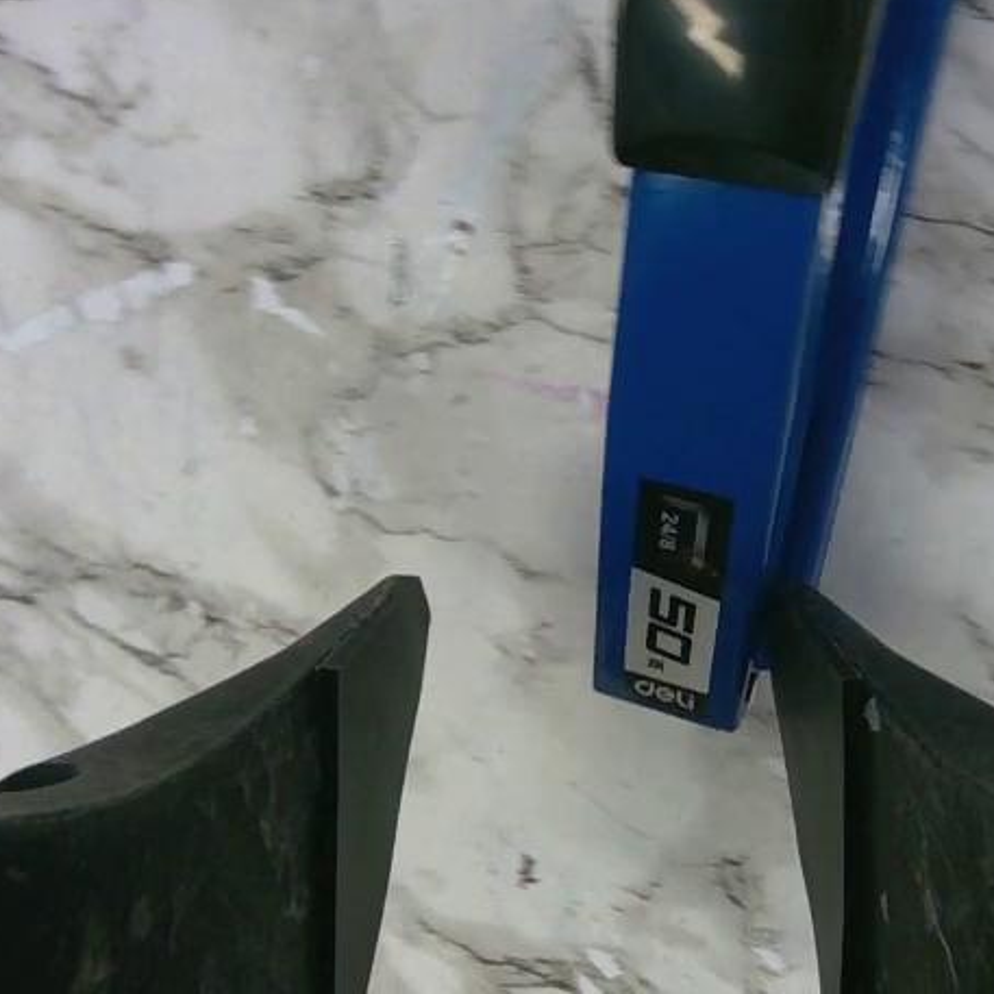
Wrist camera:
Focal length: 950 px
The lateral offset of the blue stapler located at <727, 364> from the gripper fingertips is 0.7 in to the right.
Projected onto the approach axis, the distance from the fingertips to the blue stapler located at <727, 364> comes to 0.2 in.
